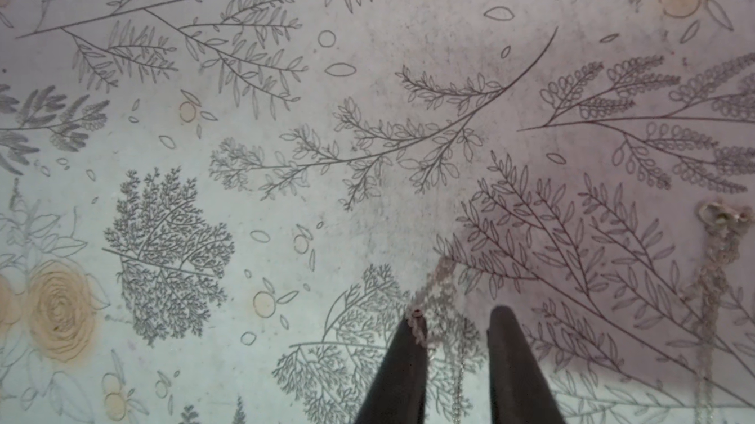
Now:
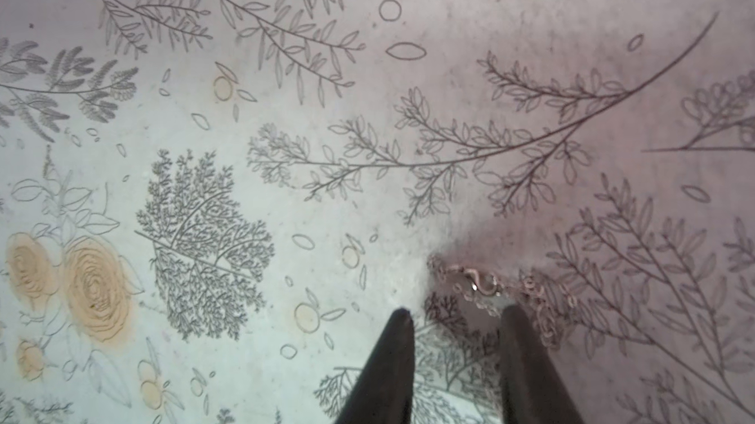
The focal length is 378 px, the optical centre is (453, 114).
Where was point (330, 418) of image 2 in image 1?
[287, 394]
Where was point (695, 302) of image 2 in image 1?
[564, 241]
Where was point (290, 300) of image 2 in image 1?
[249, 290]
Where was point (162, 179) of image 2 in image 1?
[130, 196]
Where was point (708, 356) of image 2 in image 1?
[577, 282]
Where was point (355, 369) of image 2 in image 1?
[307, 345]
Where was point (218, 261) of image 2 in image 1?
[183, 265]
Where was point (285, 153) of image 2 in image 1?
[243, 161]
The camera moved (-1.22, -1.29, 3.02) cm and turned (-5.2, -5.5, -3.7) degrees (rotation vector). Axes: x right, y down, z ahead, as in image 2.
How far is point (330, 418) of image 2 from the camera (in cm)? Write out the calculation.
In image 1: (287, 394)
Lens distortion: small, but non-square pixels can throw off triangulation
Depth by eye ≈ 11.9 cm
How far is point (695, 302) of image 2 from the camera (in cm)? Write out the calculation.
In image 1: (564, 241)
Lens distortion: small, but non-square pixels can throw off triangulation
Depth by eye ≈ 8.8 cm
